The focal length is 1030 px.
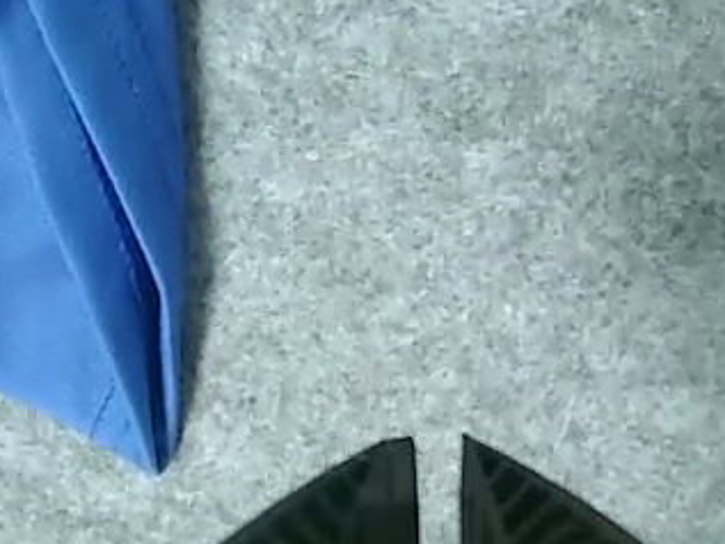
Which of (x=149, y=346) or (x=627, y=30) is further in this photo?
(x=149, y=346)

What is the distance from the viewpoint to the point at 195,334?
0.646 ft

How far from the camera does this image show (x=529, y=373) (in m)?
0.179

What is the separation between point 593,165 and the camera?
0.171 m

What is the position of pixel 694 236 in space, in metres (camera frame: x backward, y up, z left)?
(-0.167, 0.006, -0.055)

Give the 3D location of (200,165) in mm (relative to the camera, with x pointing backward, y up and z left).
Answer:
(-192, 19, 29)

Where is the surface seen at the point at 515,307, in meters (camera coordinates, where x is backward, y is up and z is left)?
(-0.178, -0.006, -0.027)

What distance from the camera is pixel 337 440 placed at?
0.192m

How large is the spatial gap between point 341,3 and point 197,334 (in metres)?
0.066

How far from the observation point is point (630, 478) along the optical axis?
177 mm

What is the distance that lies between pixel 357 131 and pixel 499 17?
0.103 feet

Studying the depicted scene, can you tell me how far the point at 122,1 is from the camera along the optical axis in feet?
0.576

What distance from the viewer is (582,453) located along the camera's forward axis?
17.8cm

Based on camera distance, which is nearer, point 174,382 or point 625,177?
point 625,177

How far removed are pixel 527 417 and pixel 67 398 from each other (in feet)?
0.283

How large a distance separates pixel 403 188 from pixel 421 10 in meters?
0.030

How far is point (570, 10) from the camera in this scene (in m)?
0.168

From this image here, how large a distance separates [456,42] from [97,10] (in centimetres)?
5.8

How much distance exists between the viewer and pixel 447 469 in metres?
0.186

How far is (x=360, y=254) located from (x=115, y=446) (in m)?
0.060
